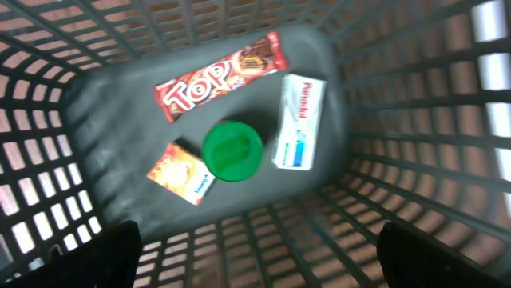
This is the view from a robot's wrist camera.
**Question:** Does the width of the green-lidded jar exceed 16 centimeters? Reply YES or NO.
**Answer:** NO.

**Question:** Tell me which of the packet seen at column 203, row 85 and the green-lidded jar is more distant from the lens.
**Answer:** The packet.

**Question:** How long is the white box from one end to the other, in centimeters?
**Answer:** Approximately 12.5 centimeters.

